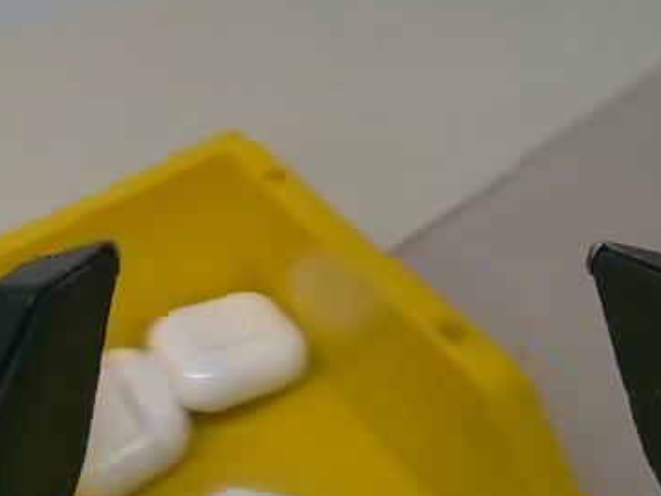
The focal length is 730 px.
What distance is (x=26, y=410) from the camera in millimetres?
67

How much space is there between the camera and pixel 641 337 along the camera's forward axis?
0.092 meters

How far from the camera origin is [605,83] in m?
0.370

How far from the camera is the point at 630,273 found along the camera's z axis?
3.70 inches

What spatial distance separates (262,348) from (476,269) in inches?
3.76

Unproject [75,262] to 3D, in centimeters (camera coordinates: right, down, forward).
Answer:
(-3.1, 0.2, 8.6)

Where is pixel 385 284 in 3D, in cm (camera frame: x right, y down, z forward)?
(1.3, 0.9, 18.0)

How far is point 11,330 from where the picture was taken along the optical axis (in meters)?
0.068

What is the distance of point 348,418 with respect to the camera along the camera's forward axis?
23.0 centimetres

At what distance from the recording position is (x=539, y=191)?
12.20 inches

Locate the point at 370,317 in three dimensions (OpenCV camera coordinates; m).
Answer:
(0.010, 0.018, 0.190)

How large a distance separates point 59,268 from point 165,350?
148 millimetres

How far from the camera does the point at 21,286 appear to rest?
0.247ft

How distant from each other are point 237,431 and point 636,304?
0.531ft

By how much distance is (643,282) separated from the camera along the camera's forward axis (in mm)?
91

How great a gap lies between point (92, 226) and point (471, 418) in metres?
0.126

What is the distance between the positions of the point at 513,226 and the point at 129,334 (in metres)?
0.156
